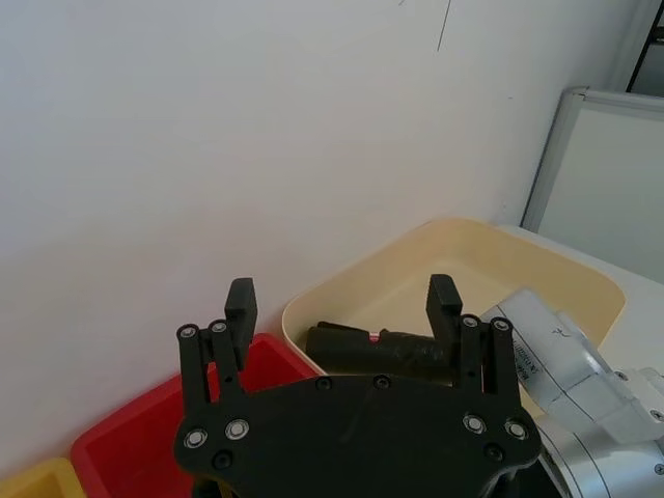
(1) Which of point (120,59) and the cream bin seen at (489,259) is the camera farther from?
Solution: cream bin seen at (489,259)
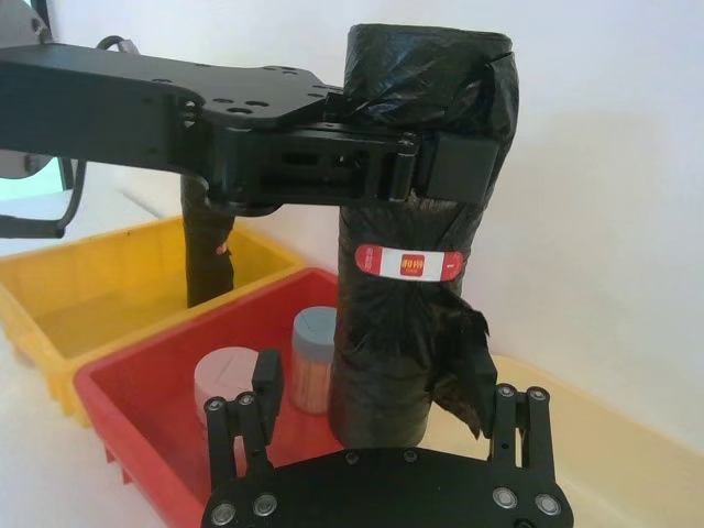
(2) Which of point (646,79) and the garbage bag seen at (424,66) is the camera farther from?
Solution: point (646,79)
